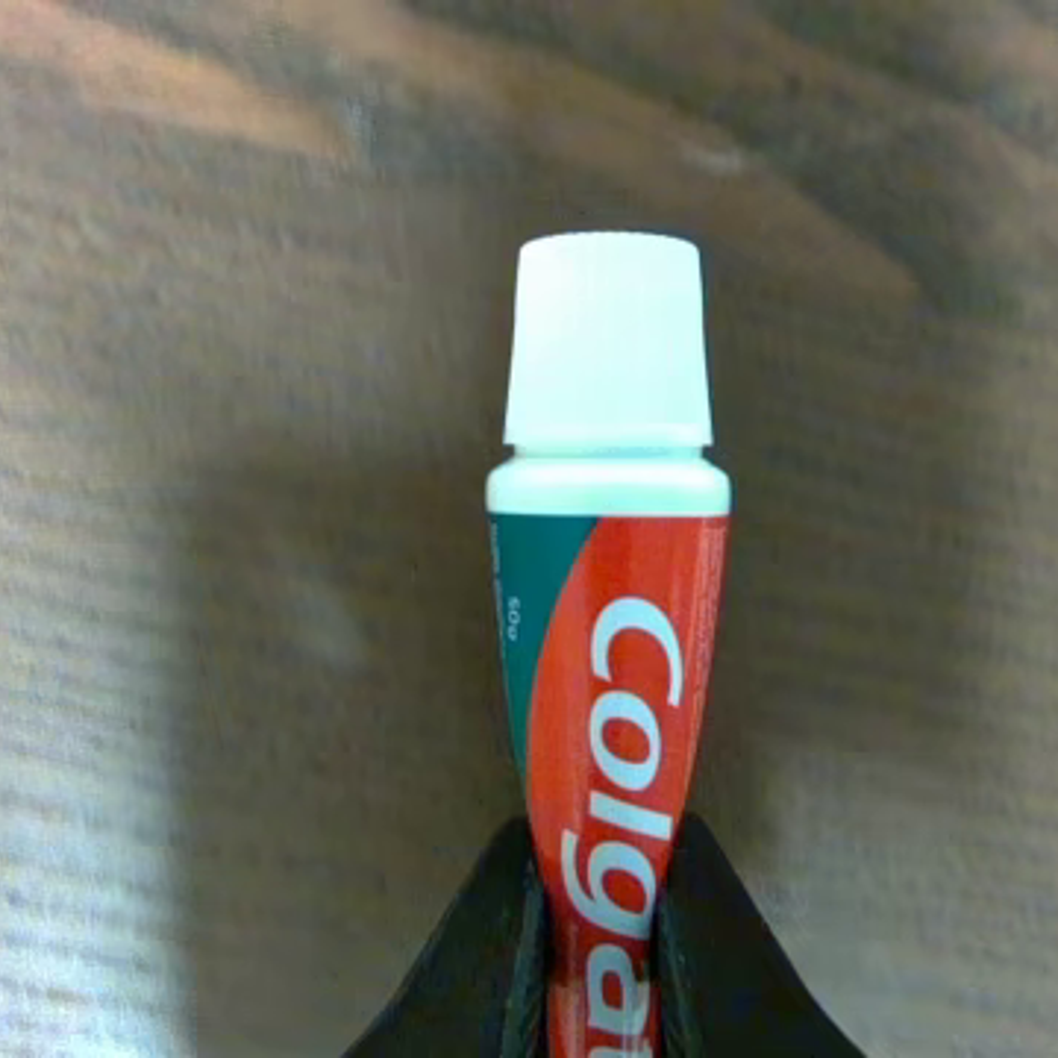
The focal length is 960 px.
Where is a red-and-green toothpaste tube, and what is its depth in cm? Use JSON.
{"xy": [609, 495], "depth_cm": 7.3}
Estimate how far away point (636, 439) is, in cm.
7.5
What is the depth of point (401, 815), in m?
0.102
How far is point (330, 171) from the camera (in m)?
0.098
